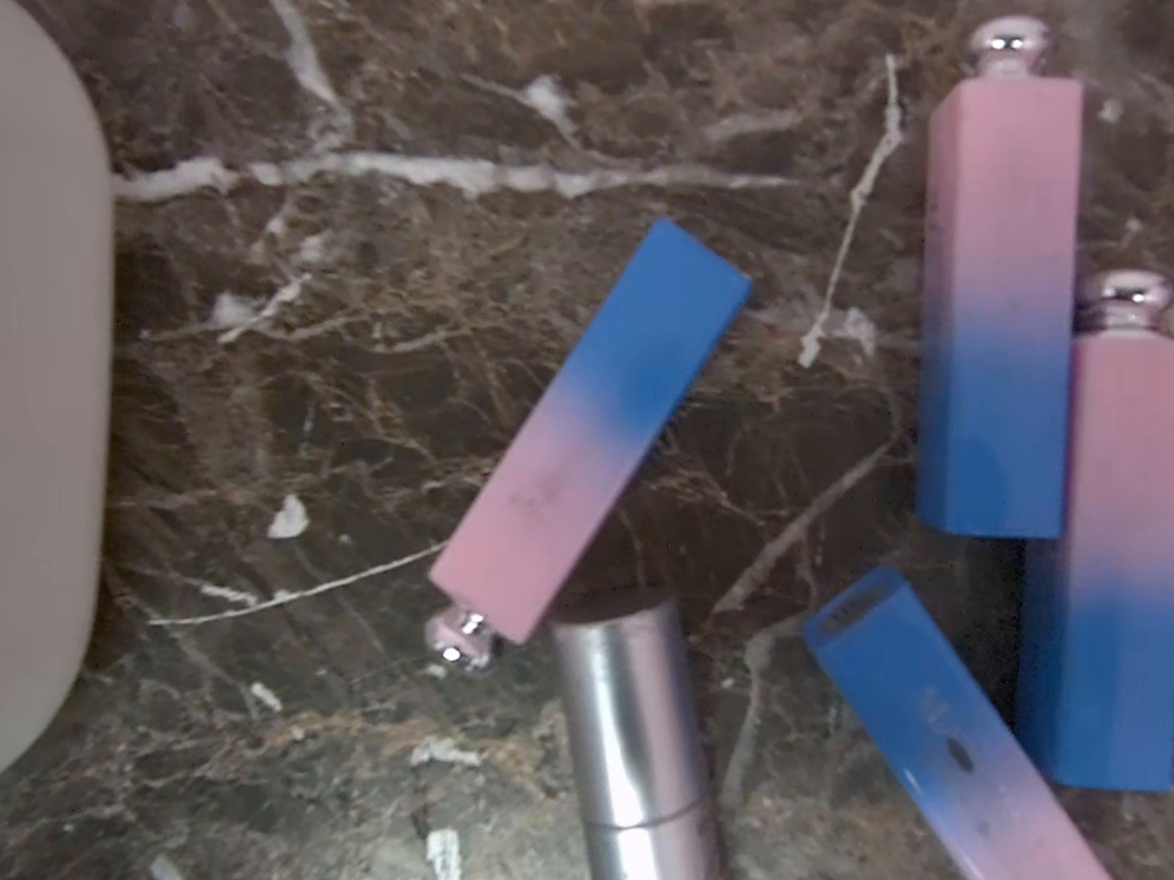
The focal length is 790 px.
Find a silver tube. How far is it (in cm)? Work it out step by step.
Position in the image: (630, 716)
Endpoints: (589, 851), (715, 829)
Size in the image = sqrt((715 - 589)^2 + (851 - 829)^2) = 128 px
Real size ≈ 2.2 cm
Distance from the camera = focal length * real size / size in the image = 790 * 2.2 / 128 = 13.6 cm
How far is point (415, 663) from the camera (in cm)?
15.4
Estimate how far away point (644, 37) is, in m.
0.149
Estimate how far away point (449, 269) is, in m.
0.152
